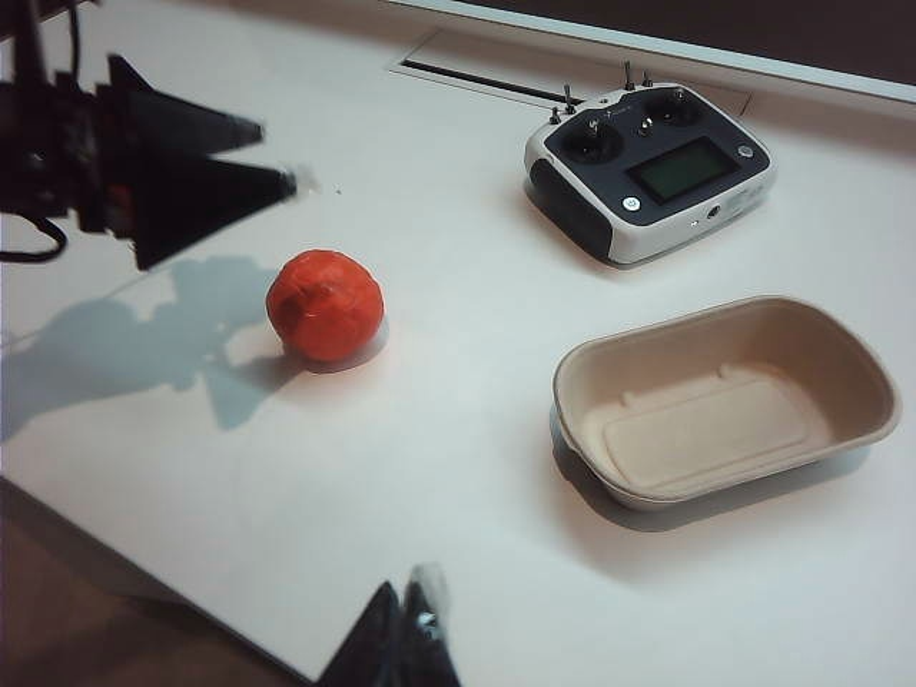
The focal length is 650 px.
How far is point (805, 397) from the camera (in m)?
0.417
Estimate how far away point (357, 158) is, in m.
0.629
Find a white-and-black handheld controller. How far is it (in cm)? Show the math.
Location: (637, 168)
Opposite edges: (556, 108), (714, 225)
Span in the image = √((714 - 556)² + (225 - 108)²) = 197 px
Actual span ≈ 16.7 cm
Depth = focal length · actual span / span in the image = 650 · 16.7 / 197 = 55.1 cm
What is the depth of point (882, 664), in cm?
31.8
